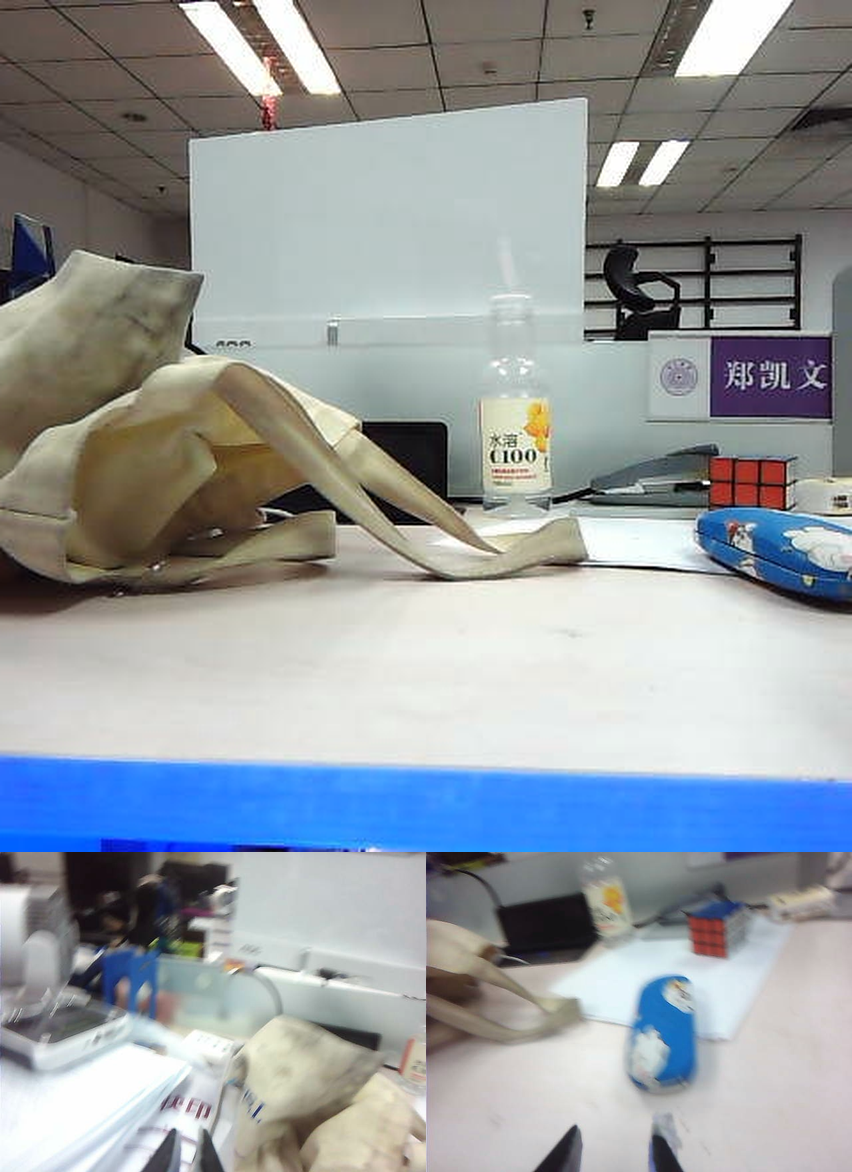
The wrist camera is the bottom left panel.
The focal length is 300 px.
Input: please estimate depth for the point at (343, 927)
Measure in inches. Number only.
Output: 31.3
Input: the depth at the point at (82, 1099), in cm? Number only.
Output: 37.3
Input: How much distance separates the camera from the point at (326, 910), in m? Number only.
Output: 0.795
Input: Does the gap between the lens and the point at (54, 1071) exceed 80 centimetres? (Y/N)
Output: N
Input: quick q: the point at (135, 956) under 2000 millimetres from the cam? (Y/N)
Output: Y
